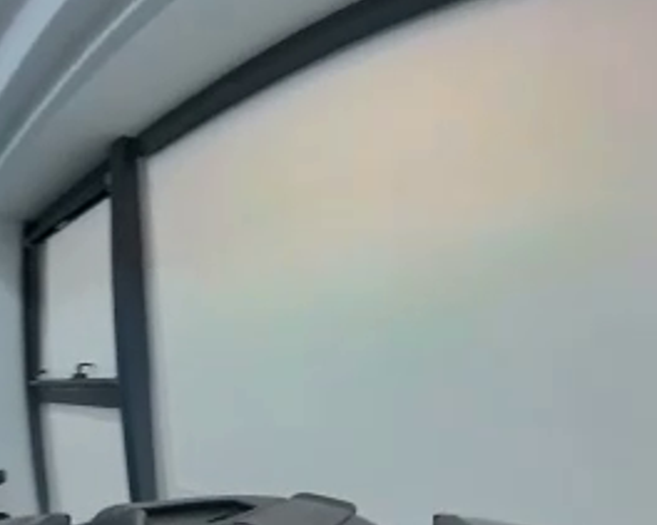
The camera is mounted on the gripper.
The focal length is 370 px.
Work out how far the spot at (93,205) is from the camera's viewpoint. Reply in plain English.

From where the picture was taken, the spot at (93,205) is about 130.5cm away.

What's the distance from my viewpoint to the spot at (558,357)? Reply in plain English.

The image puts the spot at (558,357) at a depth of 64.3cm.

Which of the spot at (150,200) and the spot at (528,272) is at the greater distance from the camera? Reply in plain English.

For the spot at (150,200) versus the spot at (528,272), the deeper object is the spot at (150,200).

Tell which is farther away: the spot at (105,227) or the spot at (339,113). Reply in plain English.

Comparing how far the spot at (105,227) and the spot at (339,113) are from the camera, the farther is the spot at (105,227).

From the camera, how far is the spot at (177,307)? Reply in plain English.

The depth at the spot at (177,307) is 104.1cm.

